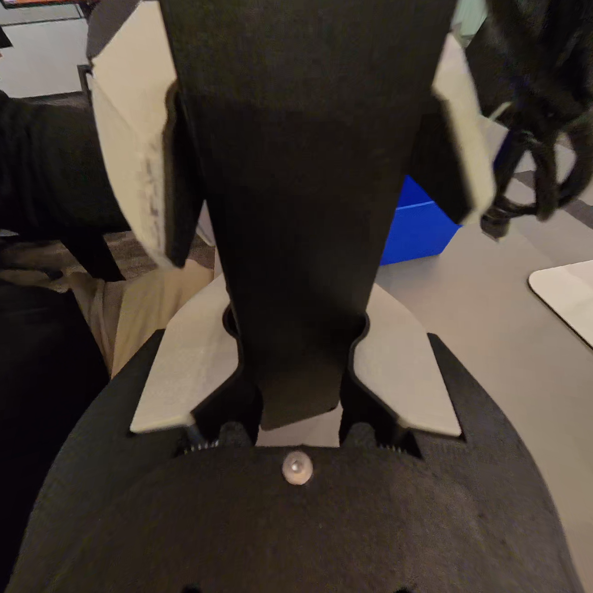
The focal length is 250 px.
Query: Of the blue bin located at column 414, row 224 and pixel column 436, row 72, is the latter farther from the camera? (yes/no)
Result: No.
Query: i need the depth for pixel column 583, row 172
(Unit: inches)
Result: 2.6 in.
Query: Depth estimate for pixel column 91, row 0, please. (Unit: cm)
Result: 226.4 cm.
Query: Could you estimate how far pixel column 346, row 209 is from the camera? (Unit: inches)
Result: 2.4 in.
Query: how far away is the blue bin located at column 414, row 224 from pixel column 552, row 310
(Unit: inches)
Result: 7.6 in.
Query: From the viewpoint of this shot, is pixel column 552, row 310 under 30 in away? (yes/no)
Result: Yes.
